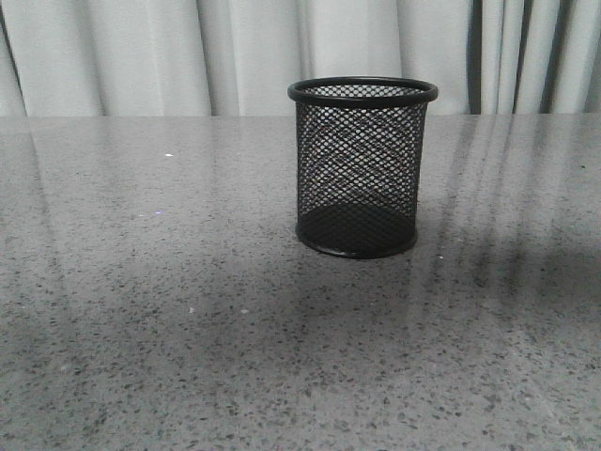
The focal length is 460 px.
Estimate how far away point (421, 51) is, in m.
0.68
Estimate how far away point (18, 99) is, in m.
0.66
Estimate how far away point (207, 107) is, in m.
0.67
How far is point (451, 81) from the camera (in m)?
0.69
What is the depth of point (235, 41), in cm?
64.6
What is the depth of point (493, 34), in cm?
64.2
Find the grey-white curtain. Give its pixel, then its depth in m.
(78, 57), 0.640 m
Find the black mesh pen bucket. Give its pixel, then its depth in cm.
(361, 145), 25.3 cm
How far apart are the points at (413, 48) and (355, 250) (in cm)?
51.3
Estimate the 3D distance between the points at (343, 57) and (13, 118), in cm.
48.2
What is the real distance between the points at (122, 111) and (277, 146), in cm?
24.5
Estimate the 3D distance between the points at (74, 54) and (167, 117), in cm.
14.6
